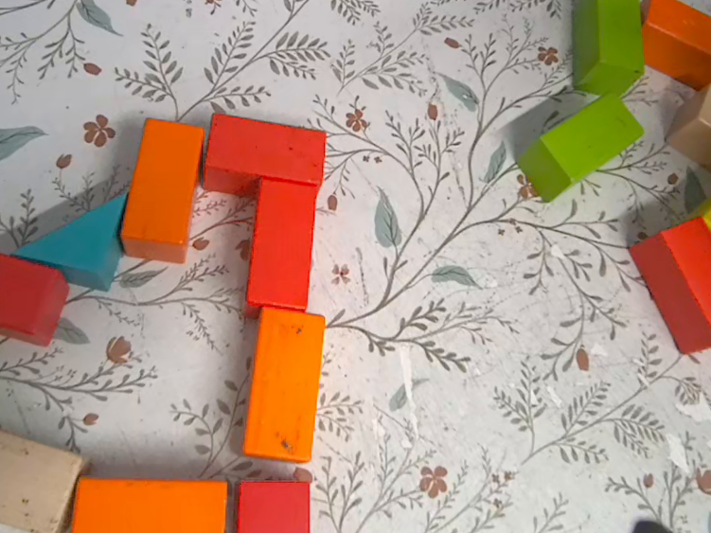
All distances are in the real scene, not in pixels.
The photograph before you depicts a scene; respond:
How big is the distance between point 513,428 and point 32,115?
0.946 ft

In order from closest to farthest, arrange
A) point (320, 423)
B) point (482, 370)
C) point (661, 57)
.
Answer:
point (320, 423) < point (482, 370) < point (661, 57)

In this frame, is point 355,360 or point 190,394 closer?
point 190,394

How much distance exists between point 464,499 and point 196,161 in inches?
7.72

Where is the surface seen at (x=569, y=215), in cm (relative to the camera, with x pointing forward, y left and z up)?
(37.6, -12.1, 2.9)

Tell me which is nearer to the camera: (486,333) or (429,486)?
(429,486)

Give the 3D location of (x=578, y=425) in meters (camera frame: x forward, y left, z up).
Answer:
(0.341, -0.110, -0.073)

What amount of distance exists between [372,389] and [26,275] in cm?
16.8

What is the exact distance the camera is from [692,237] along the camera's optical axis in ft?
1.162

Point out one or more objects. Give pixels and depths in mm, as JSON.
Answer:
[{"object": "unfinished block heart", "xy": [282, 383], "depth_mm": 282}]

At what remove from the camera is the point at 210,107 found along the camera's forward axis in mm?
343

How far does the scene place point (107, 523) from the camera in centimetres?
25.3

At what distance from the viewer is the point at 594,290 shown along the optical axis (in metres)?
0.366

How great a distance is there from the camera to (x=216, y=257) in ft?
1.052

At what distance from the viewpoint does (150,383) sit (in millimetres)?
297

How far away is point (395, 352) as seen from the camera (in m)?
0.329

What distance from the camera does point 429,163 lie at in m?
0.365

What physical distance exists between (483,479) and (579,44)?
0.832 ft
